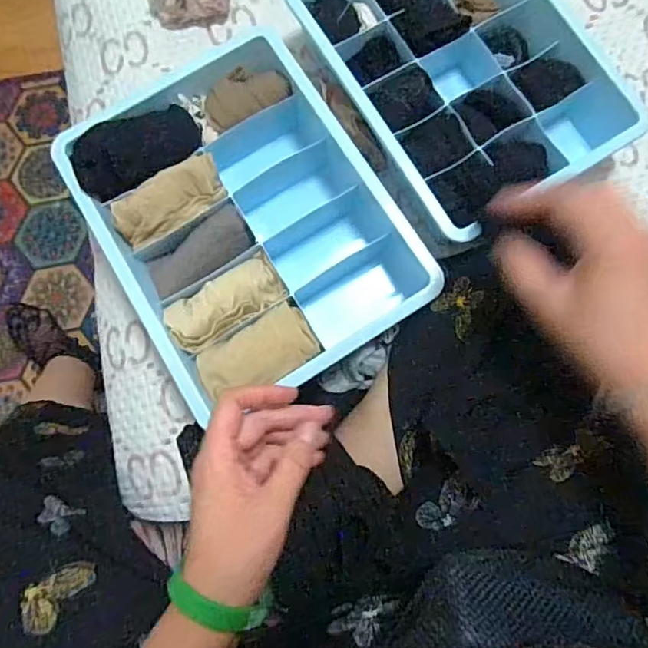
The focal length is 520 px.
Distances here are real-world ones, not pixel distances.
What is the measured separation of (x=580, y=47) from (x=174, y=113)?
0.393 m

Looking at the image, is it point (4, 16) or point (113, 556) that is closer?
point (113, 556)

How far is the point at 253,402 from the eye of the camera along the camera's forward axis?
0.348m

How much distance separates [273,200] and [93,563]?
1.176ft

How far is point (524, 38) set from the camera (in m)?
0.498

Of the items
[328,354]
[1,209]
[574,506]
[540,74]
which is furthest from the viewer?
[1,209]

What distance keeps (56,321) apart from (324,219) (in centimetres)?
66.7

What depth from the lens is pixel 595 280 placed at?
276 millimetres

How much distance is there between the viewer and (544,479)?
0.370m

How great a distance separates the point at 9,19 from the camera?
3.371ft

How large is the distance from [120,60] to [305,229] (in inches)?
11.10

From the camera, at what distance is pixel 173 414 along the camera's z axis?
0.506m

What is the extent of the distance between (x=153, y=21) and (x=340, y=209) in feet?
0.975

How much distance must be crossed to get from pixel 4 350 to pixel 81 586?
2.194 ft

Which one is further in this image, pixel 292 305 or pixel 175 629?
pixel 292 305

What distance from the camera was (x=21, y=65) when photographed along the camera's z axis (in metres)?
1.025

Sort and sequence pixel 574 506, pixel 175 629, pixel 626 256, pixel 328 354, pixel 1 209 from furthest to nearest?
pixel 1 209 > pixel 328 354 > pixel 574 506 > pixel 175 629 > pixel 626 256

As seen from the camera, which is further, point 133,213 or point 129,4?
point 129,4

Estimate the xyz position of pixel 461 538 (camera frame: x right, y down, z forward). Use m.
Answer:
(0.096, 0.148, 0.375)

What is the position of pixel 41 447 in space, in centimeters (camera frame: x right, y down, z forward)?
(-29.9, 12.8, 57.5)

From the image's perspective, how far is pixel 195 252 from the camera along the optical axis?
18.82 inches

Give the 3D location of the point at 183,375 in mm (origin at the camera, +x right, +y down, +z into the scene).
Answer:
(-114, 40, 433)

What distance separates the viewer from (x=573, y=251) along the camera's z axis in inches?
11.17
